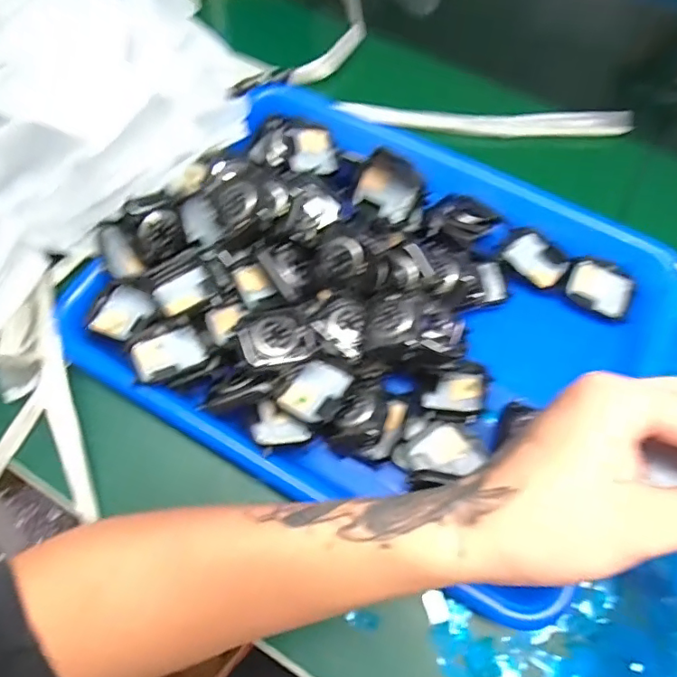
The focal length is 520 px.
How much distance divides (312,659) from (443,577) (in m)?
0.11

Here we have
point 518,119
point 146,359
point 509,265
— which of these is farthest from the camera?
point 518,119

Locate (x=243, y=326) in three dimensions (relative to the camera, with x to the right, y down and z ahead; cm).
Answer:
(-5.4, -0.7, 29.9)

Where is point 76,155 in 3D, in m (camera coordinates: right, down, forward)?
(-0.149, -0.104, 0.299)

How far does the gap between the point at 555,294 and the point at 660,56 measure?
82.7 centimetres

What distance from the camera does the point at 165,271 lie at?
1.084 ft

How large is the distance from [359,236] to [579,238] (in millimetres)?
153

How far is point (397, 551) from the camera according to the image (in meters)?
0.20

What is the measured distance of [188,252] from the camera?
0.34 meters

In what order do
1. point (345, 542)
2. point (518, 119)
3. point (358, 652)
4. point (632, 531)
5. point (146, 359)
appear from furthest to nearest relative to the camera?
point (518, 119) > point (146, 359) > point (358, 652) > point (345, 542) > point (632, 531)

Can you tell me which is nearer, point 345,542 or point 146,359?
point 345,542

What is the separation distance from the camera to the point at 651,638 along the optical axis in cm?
26.6

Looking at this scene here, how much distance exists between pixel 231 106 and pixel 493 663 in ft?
1.29

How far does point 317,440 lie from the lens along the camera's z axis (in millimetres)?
296

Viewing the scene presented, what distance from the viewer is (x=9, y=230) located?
29.4 cm

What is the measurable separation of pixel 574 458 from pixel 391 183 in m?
0.22

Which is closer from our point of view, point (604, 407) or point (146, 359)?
point (604, 407)

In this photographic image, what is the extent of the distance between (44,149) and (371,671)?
0.33 m

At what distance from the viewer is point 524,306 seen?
339mm

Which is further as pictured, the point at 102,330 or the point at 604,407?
the point at 102,330

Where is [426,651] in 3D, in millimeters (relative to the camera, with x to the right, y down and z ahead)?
(46, 164, 271)

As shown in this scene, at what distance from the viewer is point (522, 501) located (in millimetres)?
192

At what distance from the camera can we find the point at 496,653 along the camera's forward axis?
26.7 centimetres
